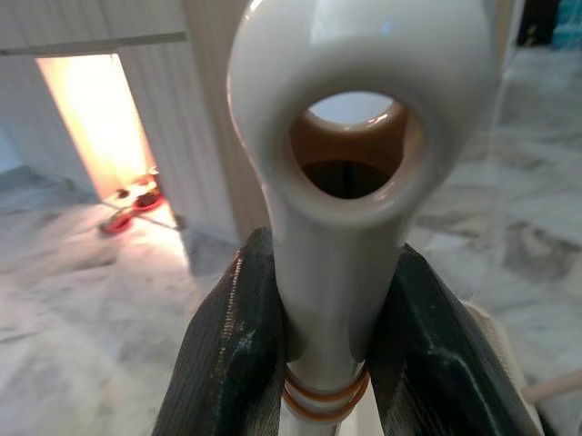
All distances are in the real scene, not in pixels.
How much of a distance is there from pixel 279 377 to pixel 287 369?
0.02 metres

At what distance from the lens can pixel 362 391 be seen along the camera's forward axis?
8.9cm

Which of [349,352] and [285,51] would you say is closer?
[285,51]

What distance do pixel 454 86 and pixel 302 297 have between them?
0.04m

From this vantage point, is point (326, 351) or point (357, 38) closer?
point (357, 38)

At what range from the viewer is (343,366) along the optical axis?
0.08m

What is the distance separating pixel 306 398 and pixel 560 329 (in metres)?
1.14

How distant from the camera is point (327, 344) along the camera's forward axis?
7.2 cm

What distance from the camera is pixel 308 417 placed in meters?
0.09

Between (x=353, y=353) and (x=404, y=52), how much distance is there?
5.7 centimetres

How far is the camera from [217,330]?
6.0 cm

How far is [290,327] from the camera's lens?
72mm

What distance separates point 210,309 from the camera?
0.214ft

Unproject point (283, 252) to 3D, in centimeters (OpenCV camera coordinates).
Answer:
(-0.2, 0.6, 6.1)

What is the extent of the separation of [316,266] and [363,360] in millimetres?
33

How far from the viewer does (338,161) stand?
6.5 centimetres

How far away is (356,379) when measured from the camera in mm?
84

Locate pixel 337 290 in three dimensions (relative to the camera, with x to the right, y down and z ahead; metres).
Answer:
(0.007, 0.012, 0.061)

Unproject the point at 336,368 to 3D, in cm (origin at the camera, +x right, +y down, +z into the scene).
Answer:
(0.9, 3.2, 7.9)

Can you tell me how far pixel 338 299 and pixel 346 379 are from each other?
31 millimetres
